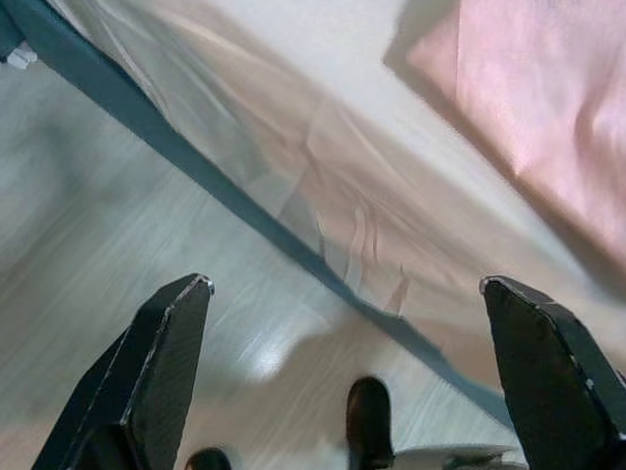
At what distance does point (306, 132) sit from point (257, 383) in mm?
457

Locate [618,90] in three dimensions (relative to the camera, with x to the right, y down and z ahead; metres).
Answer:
(0.207, -0.098, 0.306)

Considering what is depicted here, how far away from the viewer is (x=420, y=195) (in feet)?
0.91

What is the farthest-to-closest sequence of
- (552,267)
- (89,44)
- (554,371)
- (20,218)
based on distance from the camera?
(20,218) > (89,44) > (552,267) > (554,371)

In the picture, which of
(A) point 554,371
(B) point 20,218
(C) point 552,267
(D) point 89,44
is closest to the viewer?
(A) point 554,371

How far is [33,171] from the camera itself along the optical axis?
643 millimetres

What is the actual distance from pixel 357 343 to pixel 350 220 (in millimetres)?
398

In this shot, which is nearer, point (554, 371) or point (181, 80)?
point (554, 371)

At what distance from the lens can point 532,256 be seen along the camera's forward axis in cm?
27.3

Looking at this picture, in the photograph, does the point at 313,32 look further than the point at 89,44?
No

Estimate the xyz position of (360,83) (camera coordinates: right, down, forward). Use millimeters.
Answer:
(29, -94, 286)

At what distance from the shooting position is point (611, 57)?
1.026 feet

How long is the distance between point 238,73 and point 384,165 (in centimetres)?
11.1

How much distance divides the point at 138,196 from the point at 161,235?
0.216 ft

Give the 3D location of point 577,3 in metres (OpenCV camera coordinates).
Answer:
(0.185, -0.162, 0.319)

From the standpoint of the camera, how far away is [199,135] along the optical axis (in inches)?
15.94

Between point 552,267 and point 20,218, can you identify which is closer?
point 552,267

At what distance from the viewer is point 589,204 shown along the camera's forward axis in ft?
0.93

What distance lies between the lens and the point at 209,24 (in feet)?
0.96

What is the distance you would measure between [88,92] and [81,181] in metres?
0.12

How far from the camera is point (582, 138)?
0.961ft

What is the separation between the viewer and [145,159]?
2.218 feet

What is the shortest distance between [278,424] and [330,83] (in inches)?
20.19
